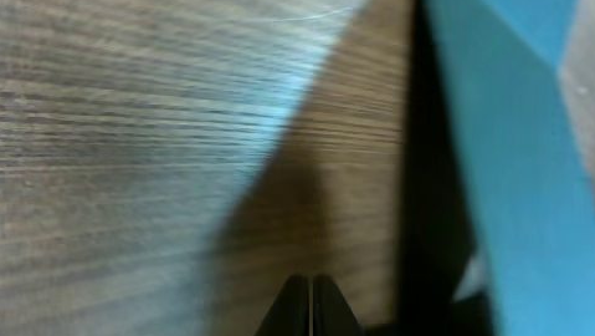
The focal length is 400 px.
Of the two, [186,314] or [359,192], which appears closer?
[186,314]

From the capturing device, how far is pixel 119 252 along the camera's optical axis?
4.11 inches

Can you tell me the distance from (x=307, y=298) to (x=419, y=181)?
125 mm

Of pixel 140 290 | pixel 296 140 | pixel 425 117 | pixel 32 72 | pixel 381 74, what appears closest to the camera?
pixel 32 72

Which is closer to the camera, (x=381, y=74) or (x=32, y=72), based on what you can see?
(x=32, y=72)

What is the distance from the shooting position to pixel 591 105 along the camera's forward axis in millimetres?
376

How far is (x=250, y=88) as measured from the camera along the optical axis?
0.388 ft

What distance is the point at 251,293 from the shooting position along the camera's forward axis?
138 millimetres

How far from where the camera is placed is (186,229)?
11.6 centimetres

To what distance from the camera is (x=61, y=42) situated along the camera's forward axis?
8.5 cm

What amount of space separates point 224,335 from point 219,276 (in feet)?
0.071

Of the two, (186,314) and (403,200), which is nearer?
(186,314)

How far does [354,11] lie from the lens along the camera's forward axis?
0.454 feet

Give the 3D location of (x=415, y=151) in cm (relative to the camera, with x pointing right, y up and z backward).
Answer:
(5.5, 0.8, -18.4)

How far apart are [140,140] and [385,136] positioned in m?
0.101

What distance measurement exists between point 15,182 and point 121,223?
0.082 feet

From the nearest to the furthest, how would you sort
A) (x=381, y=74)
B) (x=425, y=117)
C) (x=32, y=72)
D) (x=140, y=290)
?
(x=32, y=72)
(x=140, y=290)
(x=381, y=74)
(x=425, y=117)

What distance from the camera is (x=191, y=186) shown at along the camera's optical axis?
0.372ft

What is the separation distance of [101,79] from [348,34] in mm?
83

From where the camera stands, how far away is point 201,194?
0.116 m

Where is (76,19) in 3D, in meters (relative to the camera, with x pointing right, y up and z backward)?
(-0.047, 0.032, -0.086)

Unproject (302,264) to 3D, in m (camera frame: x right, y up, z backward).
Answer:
(0.002, -0.035, -0.151)

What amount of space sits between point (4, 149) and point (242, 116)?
0.188 feet
